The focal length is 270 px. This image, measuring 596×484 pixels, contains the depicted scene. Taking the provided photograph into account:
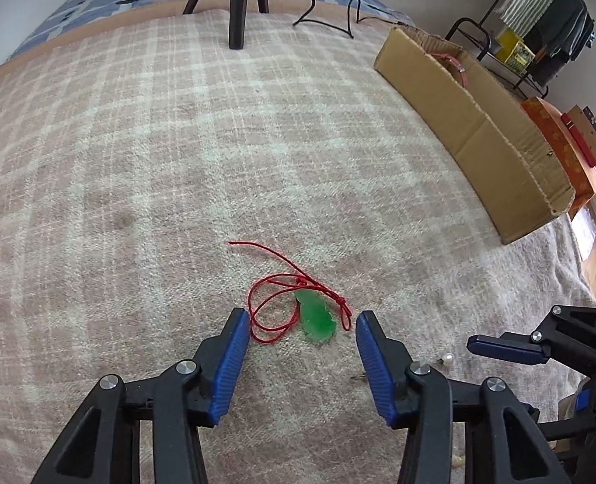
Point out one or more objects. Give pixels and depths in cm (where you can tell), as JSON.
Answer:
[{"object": "open cardboard box", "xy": [474, 137], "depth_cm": 19.1}, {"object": "red cord", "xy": [275, 277]}, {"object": "green pendant", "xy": [315, 321], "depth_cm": 13.4}, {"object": "ring-light tripod", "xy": [238, 11]}]

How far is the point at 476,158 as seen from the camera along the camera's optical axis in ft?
0.65

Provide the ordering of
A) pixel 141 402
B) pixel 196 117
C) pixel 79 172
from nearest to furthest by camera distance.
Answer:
pixel 141 402, pixel 79 172, pixel 196 117

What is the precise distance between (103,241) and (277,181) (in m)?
0.11

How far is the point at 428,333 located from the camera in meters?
0.15

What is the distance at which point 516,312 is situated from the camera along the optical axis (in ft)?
0.57

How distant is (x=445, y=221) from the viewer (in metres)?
0.19

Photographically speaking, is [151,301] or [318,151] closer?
[151,301]

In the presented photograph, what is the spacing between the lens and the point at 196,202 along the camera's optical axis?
145 millimetres

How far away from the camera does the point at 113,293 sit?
0.11 metres

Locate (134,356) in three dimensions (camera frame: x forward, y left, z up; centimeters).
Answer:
(10.6, 8.1, -5.6)

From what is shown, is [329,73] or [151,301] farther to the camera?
[329,73]

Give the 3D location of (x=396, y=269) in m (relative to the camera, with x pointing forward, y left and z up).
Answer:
(0.160, -0.061, -0.017)

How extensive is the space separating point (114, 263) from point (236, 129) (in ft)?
0.39

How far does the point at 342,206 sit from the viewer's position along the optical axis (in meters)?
0.17

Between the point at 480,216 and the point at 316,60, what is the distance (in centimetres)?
22.6

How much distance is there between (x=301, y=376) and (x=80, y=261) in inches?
5.33

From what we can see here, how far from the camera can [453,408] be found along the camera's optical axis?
0.06 m
